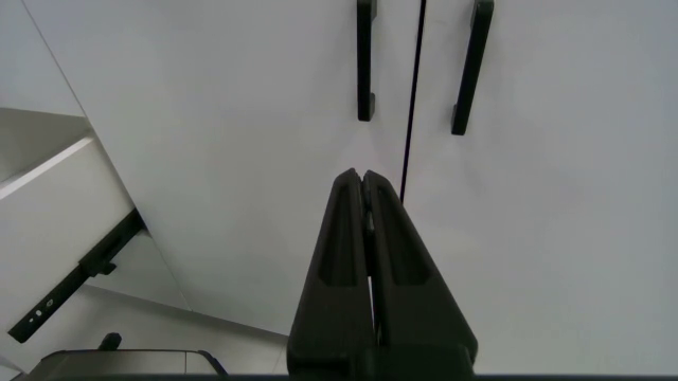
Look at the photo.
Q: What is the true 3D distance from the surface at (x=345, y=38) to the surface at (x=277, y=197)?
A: Around 0.203 m
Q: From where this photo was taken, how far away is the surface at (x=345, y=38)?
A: Around 0.261 m
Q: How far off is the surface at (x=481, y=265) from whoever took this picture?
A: Around 0.369 m
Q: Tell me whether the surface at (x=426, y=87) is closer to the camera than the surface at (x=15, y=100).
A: Yes
